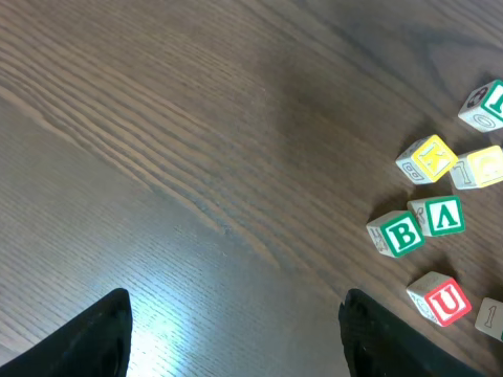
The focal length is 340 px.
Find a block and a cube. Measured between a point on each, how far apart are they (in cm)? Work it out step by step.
Block: pixel (395, 234), depth ~ 28.0 cm
Cube: pixel (494, 105), depth ~ 28.6 cm
Difference in the image plane ~ 13.9 cm
Depth difference = 28.6 - 28.0 = 0.6 cm
Total distance = sqrt(difference in the image plane**2 + depth difference**2) = sqrt(13.9**2 + 0.6**2) = 13.9 cm
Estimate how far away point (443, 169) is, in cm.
28.3
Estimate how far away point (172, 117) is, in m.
0.319
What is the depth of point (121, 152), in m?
0.317
